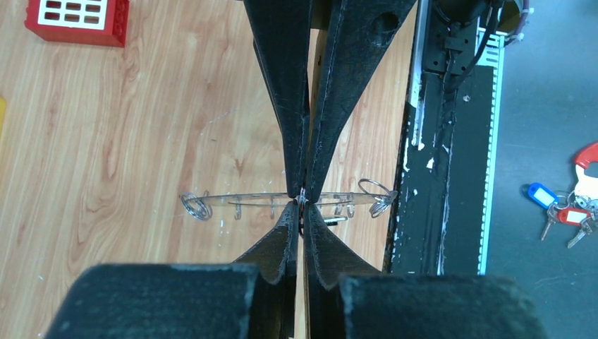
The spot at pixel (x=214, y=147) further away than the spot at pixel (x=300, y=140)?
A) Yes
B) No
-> A
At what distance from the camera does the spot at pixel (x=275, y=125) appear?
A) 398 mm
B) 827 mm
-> A
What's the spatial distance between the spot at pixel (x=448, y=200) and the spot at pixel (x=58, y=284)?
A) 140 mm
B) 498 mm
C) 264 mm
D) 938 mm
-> B
